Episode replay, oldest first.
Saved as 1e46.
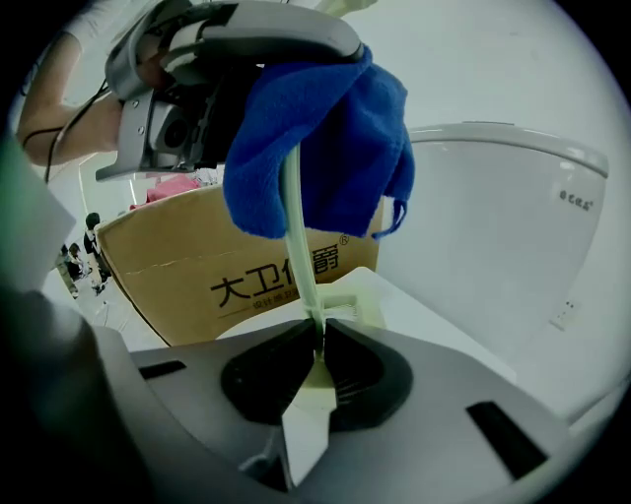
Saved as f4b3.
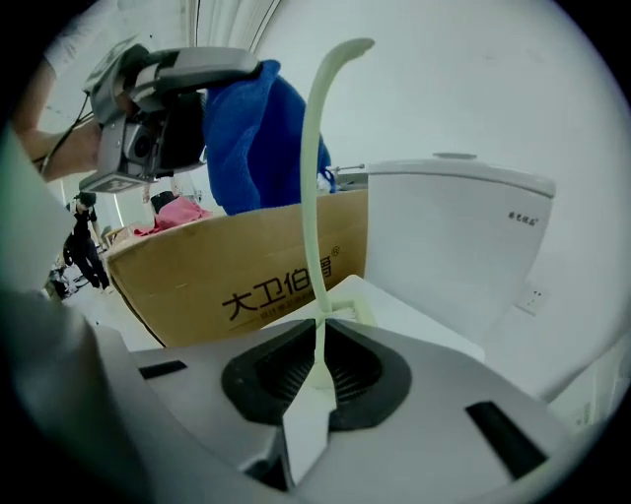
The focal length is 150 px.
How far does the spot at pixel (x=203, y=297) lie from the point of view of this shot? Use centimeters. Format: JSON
{"answer_cm": 29.0}

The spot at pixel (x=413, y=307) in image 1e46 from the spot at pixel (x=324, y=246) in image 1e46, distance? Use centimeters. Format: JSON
{"answer_cm": 25.8}

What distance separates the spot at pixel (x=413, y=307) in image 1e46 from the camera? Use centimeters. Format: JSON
{"answer_cm": 22.6}

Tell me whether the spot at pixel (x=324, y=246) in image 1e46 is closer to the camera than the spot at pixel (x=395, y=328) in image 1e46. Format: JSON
{"answer": false}

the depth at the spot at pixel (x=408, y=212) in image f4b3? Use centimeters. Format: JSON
{"answer_cm": 26.7}

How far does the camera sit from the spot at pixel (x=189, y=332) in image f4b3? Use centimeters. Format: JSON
{"answer_cm": 28.3}

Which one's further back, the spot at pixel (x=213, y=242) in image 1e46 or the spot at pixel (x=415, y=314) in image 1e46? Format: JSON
{"answer": "spot at pixel (x=213, y=242) in image 1e46"}

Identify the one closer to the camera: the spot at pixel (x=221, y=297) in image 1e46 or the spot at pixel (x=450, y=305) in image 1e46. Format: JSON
{"answer": "spot at pixel (x=450, y=305) in image 1e46"}

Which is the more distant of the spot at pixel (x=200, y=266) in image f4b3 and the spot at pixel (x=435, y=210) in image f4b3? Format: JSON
{"answer": "spot at pixel (x=200, y=266) in image f4b3"}

